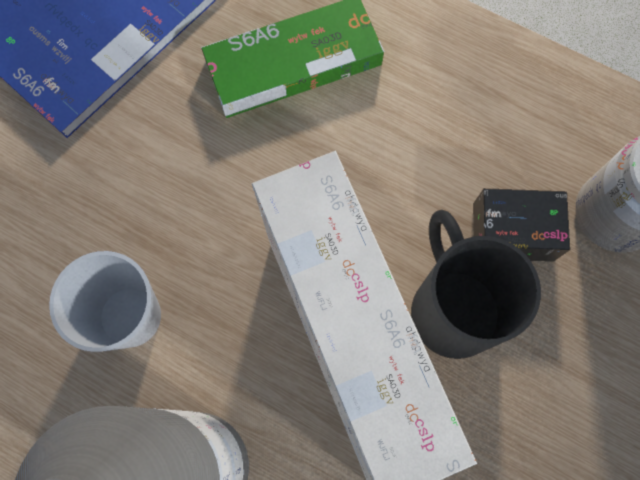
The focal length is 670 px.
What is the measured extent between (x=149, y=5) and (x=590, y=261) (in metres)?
0.467

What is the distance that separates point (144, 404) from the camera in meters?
0.557

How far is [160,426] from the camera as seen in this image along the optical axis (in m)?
0.326

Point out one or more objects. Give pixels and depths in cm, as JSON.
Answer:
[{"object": "box", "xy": [359, 326], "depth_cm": 41.3}]

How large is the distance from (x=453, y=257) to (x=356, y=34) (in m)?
0.236

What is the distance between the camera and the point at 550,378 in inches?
22.03

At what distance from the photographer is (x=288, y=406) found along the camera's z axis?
0.555 meters

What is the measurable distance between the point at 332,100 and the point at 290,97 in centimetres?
3.9

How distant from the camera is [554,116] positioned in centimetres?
62.1

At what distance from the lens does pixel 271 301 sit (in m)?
0.578

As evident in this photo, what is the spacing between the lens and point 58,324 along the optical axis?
0.495 metres

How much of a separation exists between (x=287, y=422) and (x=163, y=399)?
0.105 m

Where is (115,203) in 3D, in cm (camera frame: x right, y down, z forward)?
(-18.3, -3.3, 60.2)

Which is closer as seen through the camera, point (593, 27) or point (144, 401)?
point (144, 401)

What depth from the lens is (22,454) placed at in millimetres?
547

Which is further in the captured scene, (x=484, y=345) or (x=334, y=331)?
(x=484, y=345)

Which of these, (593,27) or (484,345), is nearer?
(484,345)

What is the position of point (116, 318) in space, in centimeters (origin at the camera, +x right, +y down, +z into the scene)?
(-17.3, 6.7, 57.1)
